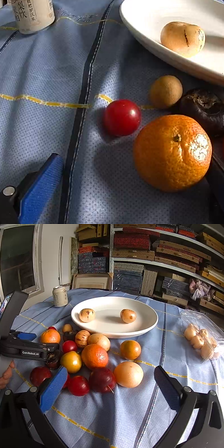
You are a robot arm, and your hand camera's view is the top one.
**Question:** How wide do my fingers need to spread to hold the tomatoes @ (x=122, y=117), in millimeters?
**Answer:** 27 millimeters.

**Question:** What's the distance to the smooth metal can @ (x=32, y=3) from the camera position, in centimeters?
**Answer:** 18.4 centimeters.

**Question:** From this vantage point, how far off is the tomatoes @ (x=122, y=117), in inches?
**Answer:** 4.6 inches.

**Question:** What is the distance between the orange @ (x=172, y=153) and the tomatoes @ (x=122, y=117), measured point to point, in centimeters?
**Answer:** 4.4 centimeters.

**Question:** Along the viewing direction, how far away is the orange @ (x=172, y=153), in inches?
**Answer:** 3.4 inches.

